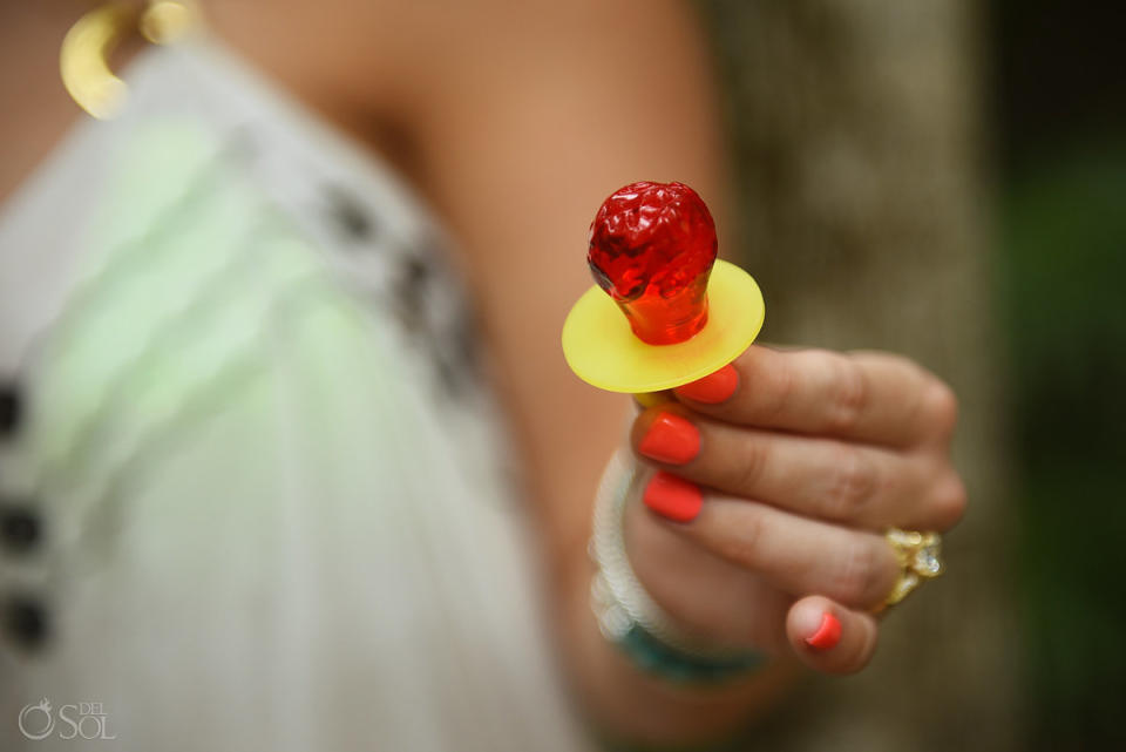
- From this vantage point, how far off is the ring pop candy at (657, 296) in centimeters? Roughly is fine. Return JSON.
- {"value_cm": 18}
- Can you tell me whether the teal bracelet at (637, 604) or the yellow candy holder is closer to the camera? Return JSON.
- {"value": "yellow candy holder"}
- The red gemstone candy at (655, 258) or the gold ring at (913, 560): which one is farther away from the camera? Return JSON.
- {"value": "gold ring"}
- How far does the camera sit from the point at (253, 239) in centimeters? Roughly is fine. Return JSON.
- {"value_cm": 36}
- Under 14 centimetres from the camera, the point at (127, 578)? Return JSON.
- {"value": false}
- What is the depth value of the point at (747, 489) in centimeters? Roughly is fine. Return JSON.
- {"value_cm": 23}
